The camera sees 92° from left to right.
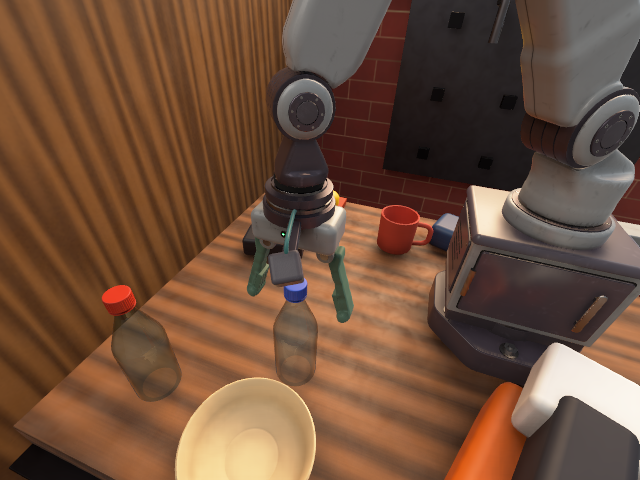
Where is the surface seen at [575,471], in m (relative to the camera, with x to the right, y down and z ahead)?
(0.196, 0.178, 0.236)

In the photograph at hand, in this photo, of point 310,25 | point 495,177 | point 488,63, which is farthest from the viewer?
point 495,177

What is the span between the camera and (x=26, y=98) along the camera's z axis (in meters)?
0.470

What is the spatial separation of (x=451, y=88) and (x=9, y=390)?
162.5 cm

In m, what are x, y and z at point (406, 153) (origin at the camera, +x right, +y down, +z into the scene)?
(0.428, -0.428, 1.518)

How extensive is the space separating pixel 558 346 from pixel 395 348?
0.729ft

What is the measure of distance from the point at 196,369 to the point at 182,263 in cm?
52.0

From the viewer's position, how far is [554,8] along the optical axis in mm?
236

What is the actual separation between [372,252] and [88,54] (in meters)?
0.656

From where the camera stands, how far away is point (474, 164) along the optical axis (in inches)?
56.85

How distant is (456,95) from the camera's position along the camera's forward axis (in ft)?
4.317

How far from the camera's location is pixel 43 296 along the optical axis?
559mm

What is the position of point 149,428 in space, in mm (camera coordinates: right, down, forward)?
(-217, 240, 391)

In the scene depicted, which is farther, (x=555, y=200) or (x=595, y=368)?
(x=555, y=200)

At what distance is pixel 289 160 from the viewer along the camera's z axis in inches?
9.83

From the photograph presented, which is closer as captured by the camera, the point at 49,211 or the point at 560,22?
the point at 560,22

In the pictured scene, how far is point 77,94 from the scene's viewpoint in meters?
0.537

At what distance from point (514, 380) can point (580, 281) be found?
179 millimetres

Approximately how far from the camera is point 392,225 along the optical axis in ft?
2.153

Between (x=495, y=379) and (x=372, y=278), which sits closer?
(x=495, y=379)

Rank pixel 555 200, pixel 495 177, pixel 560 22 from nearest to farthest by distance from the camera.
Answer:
pixel 560 22 < pixel 555 200 < pixel 495 177

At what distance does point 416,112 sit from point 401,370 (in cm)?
125.7

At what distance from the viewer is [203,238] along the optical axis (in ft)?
3.219
